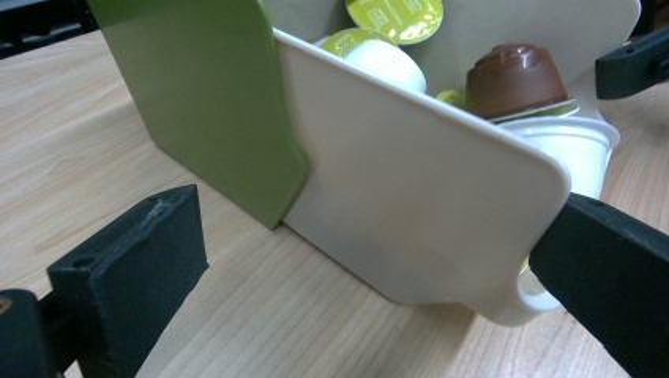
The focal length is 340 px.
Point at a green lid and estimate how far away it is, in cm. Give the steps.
Pixel: (404, 19)
Edge pixels: (355, 22), (441, 22)
Size in the image = 441 − 355 = 86 px
Real size ≈ 4.7 cm
Distance = focal length × real size / size in the image = 340 × 4.7 / 86 = 18.6 cm
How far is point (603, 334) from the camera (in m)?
0.066
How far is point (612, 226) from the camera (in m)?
0.064
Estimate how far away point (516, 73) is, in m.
0.160
